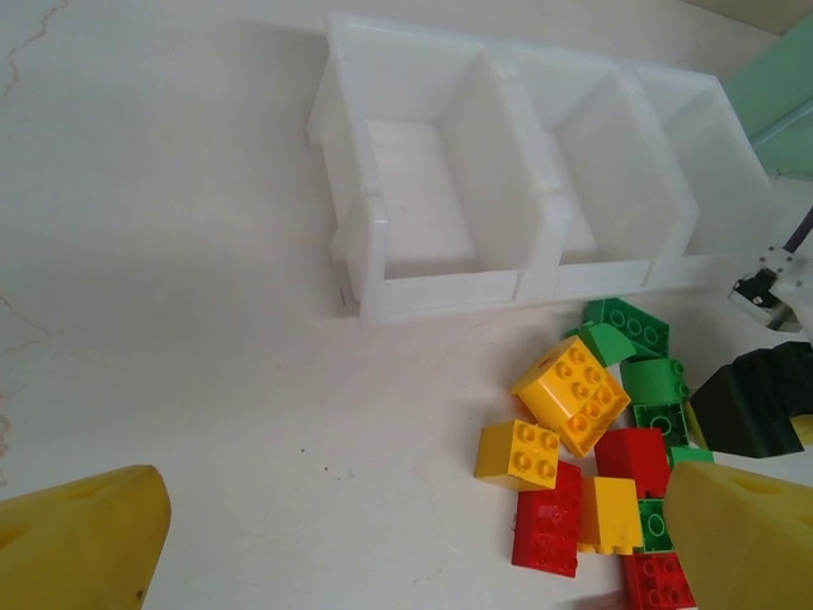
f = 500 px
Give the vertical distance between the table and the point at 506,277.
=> 4 centimetres
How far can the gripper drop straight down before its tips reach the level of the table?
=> 19 centimetres
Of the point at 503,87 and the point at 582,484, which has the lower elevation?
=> the point at 582,484
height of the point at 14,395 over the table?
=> 0 centimetres
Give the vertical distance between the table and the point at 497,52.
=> 8 centimetres
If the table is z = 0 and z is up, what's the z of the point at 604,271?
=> 4 centimetres
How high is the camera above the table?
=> 28 centimetres
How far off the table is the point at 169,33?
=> 0 centimetres
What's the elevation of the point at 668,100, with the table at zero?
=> 5 centimetres
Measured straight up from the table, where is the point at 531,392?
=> 3 centimetres
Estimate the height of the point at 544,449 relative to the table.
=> 4 centimetres
